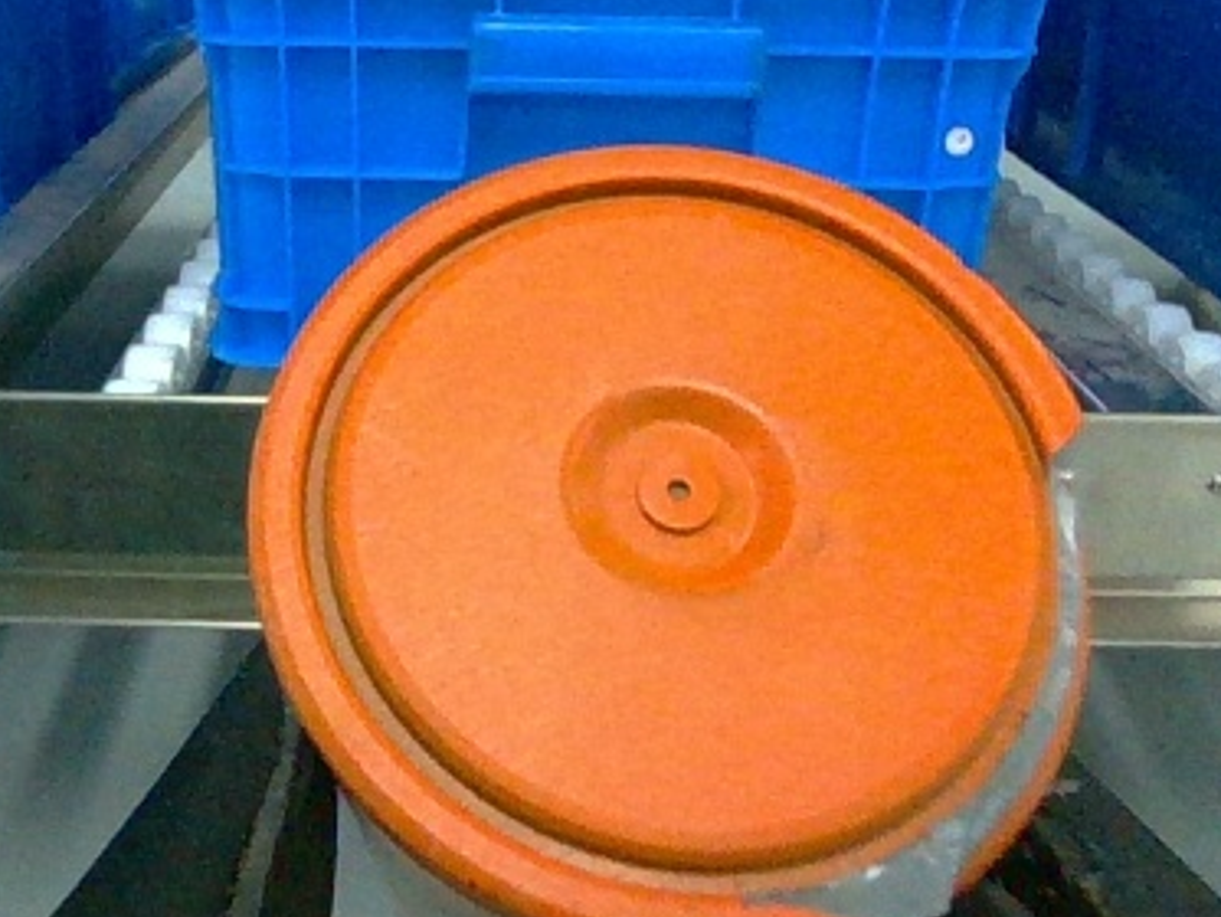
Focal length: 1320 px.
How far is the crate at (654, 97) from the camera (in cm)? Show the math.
Physical span ≈ 30.3 cm
Edges: (214, 132), (1023, 69)
Apparent span = √((1023 - 214)² + (132 - 69)²) = 811 px
Distance = focal length × physical span / apparent span = 1320 × 30.3 / 811 = 49.3 cm
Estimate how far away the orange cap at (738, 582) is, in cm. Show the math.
Physical span ≈ 4.1 cm
Edges: (292, 360), (1021, 724)
Apparent span = √((1021 - 292)² + (724 - 360)²) = 815 px
Distance = focal length × physical span / apparent span = 1320 × 4.1 / 815 = 6.6 cm
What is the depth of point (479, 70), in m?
0.469
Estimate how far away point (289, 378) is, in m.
0.068
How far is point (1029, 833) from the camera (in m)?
0.066
